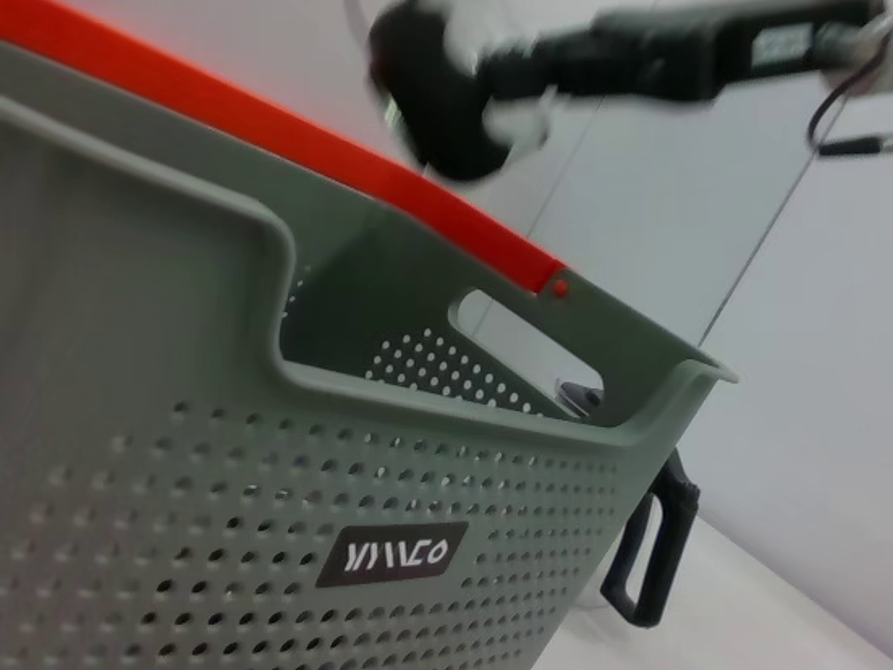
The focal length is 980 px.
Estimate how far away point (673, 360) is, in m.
0.452
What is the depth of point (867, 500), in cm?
90.3
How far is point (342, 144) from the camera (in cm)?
52.3
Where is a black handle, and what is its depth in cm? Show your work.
Location: (673, 491)
Endpoints: (626, 619), (679, 460)
Apparent span = sqrt((679 - 626)^2 + (619 - 460)^2) = 168 px
Actual span: about 9.9 cm
Distance = focal length * actual span / apparent span = 980 * 9.9 / 168 = 57.8 cm
